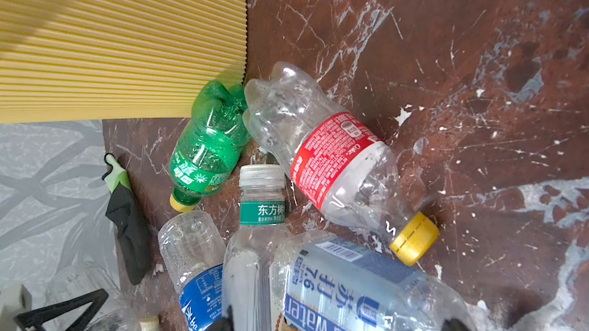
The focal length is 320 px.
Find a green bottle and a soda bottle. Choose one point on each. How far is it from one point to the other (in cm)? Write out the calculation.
Green bottle: pixel (214, 137), depth ≈ 29.4 cm
Soda bottle: pixel (336, 159), depth ≈ 19.4 cm
Offset in the image plane ≈ 11.3 cm
Depth offset = 29.4 - 19.4 = 10.0 cm
Total distance = sqrt(offset in the image plane^2 + depth offset^2) = sqrt(11.3^2 + 10.0^2) = 15.1 cm
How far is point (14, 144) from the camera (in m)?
0.648
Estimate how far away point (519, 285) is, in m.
0.178
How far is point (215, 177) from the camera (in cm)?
32.5
